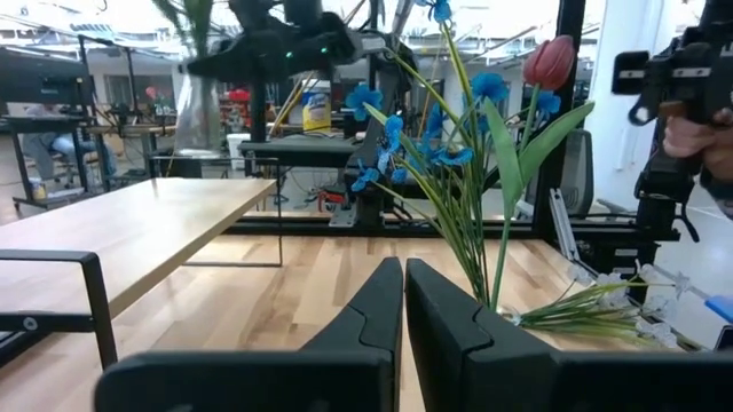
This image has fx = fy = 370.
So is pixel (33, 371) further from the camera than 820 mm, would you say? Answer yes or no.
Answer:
No
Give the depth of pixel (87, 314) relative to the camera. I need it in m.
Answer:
Estimated at 0.208 m.
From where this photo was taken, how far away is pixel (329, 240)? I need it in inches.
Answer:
It's about 29.2 in away.
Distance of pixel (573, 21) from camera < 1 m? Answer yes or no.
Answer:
Yes
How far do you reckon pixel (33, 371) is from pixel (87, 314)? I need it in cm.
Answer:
Roughly 26.8 cm.
